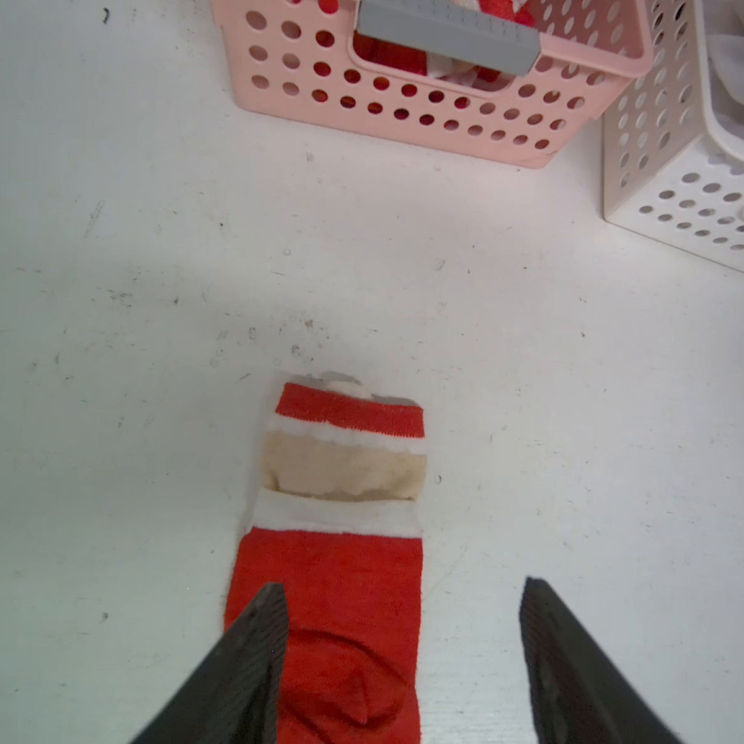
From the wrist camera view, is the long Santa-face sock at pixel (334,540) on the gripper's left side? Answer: yes
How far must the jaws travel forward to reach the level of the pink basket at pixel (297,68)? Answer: 0.178 m more.
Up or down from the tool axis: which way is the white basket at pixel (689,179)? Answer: In the tool frame, pointing straight at the white basket at pixel (689,179) requires the gripper to move up.
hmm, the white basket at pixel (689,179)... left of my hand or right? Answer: It's right for the white basket at pixel (689,179).
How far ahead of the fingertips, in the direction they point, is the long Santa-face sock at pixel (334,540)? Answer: That'd be 0.069 m.
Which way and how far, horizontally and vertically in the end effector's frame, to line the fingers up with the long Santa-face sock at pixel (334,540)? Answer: Move the gripper 0.032 m to the left and 0.059 m down.
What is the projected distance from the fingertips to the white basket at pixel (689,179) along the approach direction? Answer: Around 0.189 m to go.
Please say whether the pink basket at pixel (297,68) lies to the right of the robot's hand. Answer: no
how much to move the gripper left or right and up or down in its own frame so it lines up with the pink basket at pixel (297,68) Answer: In the tool frame, pointing the fingers straight at the pink basket at pixel (297,68) calls for a shift of 0.053 m to the left and 0.117 m up.
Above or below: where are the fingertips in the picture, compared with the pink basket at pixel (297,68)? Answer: The fingertips appear below the pink basket at pixel (297,68) in the picture.
